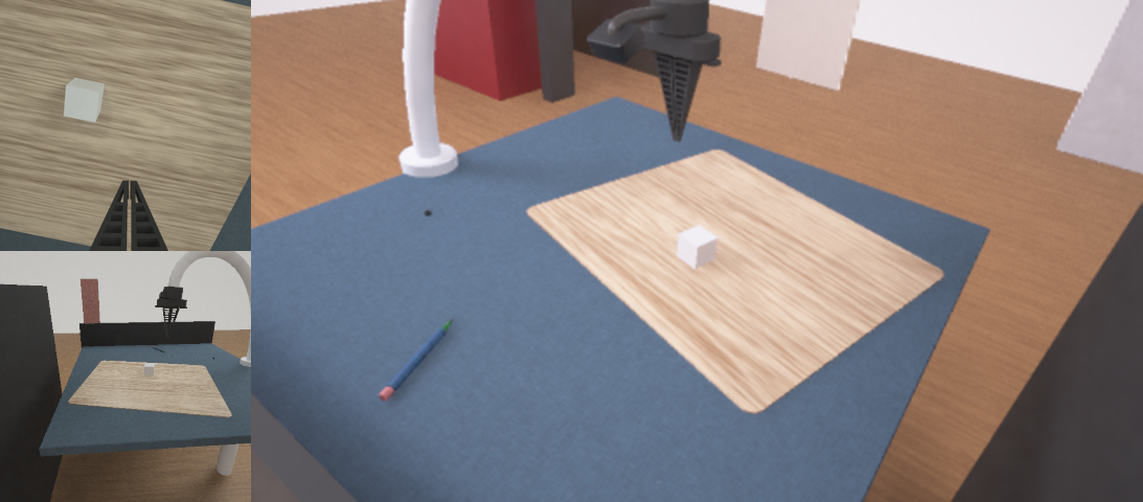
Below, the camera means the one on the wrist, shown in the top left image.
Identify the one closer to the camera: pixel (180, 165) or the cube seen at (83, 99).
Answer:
The cube seen at (83, 99).
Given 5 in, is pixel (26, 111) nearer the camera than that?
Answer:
No.
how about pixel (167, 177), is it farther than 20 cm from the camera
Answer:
Yes.
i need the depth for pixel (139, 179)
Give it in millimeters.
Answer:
~359 mm.
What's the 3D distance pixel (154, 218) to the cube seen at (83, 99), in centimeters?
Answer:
~24.4 cm.
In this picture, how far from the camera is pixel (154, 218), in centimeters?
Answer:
~39.0 cm.
